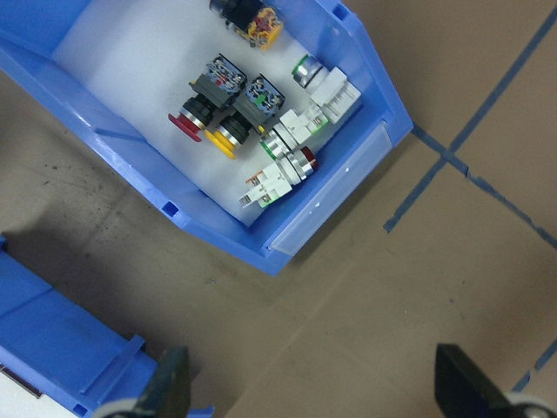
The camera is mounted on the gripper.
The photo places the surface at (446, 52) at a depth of 42 centimeters.
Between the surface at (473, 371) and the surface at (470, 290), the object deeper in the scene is the surface at (470, 290).
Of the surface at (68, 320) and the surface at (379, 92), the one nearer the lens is the surface at (379, 92).
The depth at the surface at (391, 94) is 33 centimeters.
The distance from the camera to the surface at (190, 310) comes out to 45 centimeters.
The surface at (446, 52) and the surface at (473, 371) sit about 38 centimeters from each other.
